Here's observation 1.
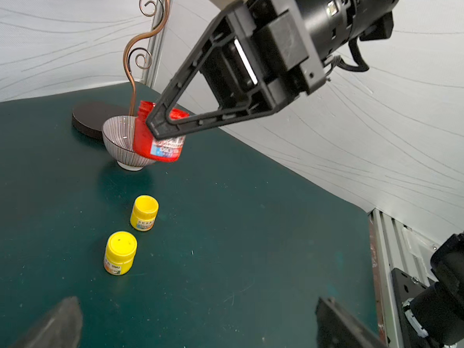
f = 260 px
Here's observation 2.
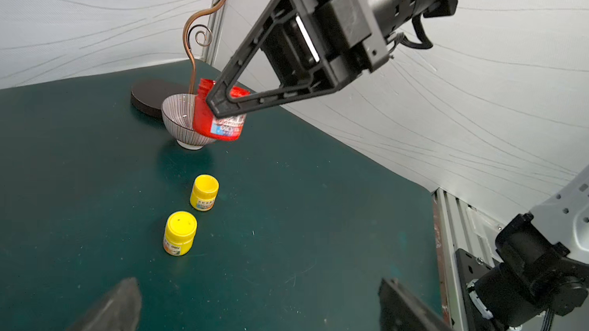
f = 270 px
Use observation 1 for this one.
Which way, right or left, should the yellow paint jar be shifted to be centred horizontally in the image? right
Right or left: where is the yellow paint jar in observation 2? left
